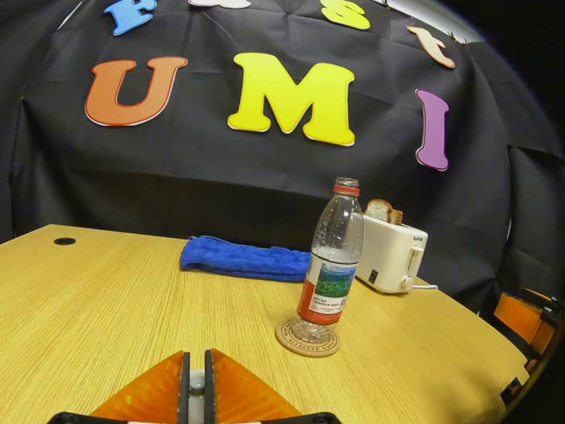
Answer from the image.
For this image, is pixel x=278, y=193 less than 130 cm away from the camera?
Yes

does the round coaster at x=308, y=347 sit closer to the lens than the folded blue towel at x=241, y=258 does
Yes

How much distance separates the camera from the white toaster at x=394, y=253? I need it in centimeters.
50 cm

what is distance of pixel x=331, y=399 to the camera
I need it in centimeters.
19 cm

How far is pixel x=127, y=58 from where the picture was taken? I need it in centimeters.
58 cm

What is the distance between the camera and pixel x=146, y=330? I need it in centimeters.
23 cm

